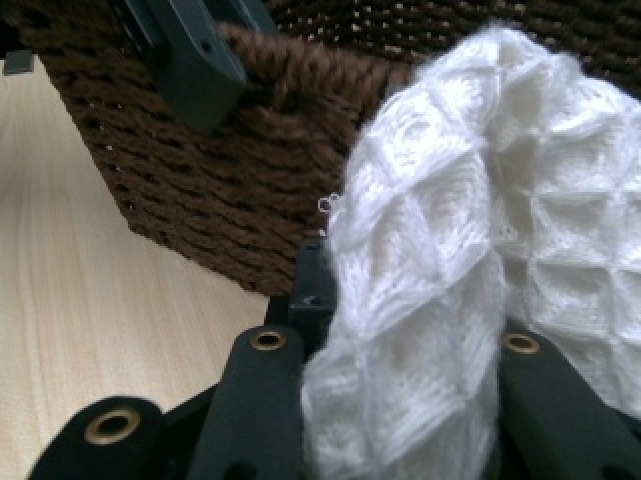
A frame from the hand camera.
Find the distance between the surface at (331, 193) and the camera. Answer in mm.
Close to 126 mm.
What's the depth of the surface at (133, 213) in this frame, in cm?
Depth: 22.0 cm.
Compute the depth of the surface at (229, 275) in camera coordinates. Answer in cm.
The camera is 20.5 cm from the surface at (229, 275).
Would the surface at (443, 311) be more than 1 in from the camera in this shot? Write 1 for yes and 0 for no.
1
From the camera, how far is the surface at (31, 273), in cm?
I'd say 21.4 cm.
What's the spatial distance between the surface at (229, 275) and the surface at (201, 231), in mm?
About 26 mm, straight-line.
